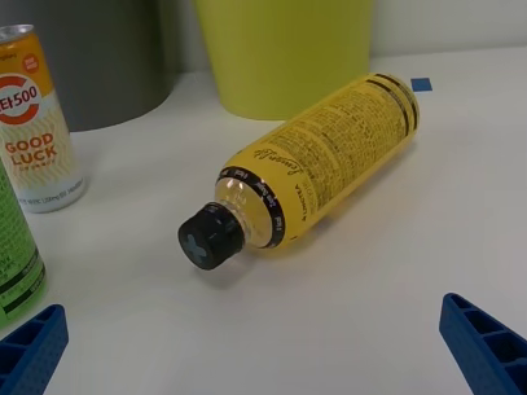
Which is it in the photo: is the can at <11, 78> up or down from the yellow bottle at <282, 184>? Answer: up
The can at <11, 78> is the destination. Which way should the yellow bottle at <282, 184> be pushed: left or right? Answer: left
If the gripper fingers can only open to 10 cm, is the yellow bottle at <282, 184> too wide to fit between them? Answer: No.
